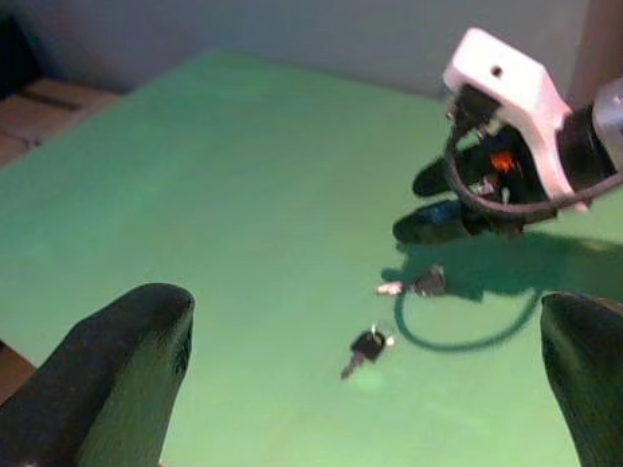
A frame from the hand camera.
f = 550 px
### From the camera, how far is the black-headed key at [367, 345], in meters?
0.374 m

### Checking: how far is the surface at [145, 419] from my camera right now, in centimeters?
7.8 cm

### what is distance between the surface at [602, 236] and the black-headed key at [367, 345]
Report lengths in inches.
8.3 in

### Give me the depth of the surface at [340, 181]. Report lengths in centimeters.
51.4 cm

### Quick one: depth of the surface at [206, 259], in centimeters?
45.6 cm

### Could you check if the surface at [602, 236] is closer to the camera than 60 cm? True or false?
true

